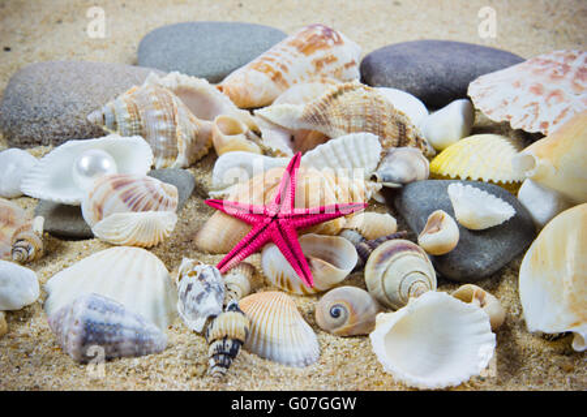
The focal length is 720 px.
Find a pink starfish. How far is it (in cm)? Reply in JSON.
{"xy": [279, 223], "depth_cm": 25.9}
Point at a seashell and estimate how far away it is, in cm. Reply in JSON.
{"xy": [350, 116], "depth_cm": 31.2}
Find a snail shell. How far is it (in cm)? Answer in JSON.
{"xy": [398, 273], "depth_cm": 24.8}
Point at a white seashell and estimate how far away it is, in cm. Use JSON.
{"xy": [65, 159], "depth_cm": 29.3}
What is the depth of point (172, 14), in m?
0.469
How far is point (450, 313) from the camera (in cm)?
22.8
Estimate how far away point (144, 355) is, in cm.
22.7
